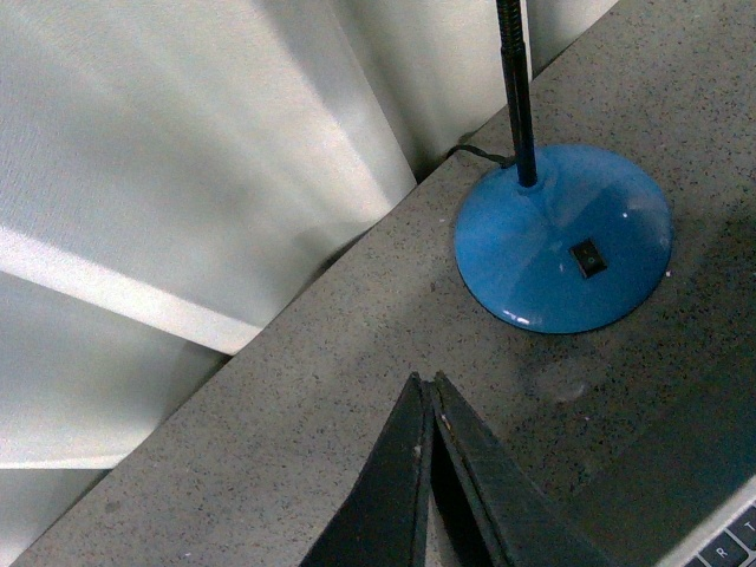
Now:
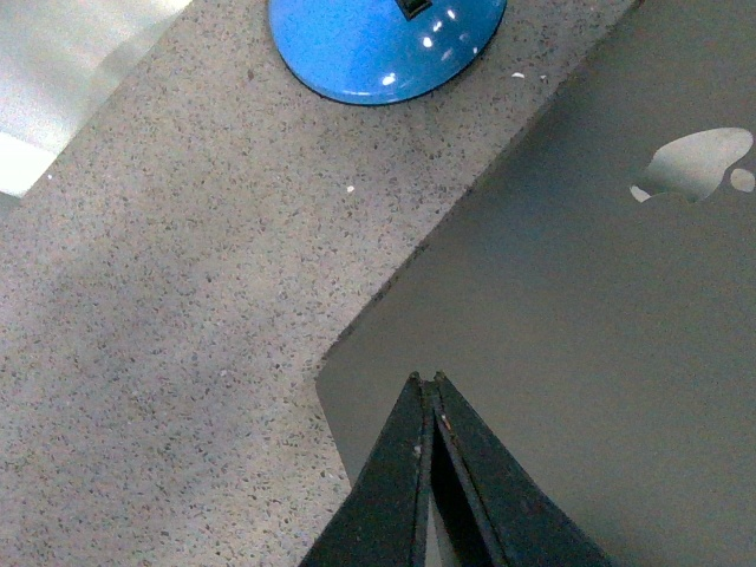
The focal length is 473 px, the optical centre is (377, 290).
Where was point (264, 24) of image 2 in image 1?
[446, 244]
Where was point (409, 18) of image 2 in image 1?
[585, 277]
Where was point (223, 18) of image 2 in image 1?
[412, 234]
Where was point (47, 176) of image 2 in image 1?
[253, 345]
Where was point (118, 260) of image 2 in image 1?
[306, 430]
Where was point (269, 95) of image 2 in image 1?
[448, 307]
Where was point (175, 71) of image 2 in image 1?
[367, 273]
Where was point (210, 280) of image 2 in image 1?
hidden
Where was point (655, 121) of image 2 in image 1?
out of view
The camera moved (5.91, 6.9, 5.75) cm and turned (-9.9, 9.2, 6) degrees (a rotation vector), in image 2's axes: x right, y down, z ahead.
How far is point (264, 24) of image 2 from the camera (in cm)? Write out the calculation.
Same point in image 1: (446, 244)
Lens distortion: small
With the camera's turn undone = (446, 244) rotated by (9.9, -9.2, -6) degrees = (361, 157)
Parallax in y = 157 − 24 = 133 px
Pixels from centre = 157 − 290 = -133 px
Depth = (focal length × move down − pixels from centre × move ahead) ÷ parallax = (473 × 6.9 − (-133) × 5.75) ÷ 133 = (3263.7 − (-764.75)) ÷ 133 = 4028.45 ÷ 133 = 30.3 cm
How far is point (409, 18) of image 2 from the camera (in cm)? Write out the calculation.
Same point in image 1: (585, 277)
Lens distortion: small
With the camera's turn undone = (585, 277) rotated by (9.9, -9.2, -6) degrees = (497, 180)
Parallax in y = 180 − 18 = 162 px
Pixels from centre = 180 − 290 = -110 px
Depth = (focal length × move down − pixels from centre × move ahead) ÷ parallax = (473 × 6.9 − (-110) × 5.75) ÷ 162 = (3263.7 − (-632.5)) ÷ 162 = 3896.2 ÷ 162 = 24.1 cm
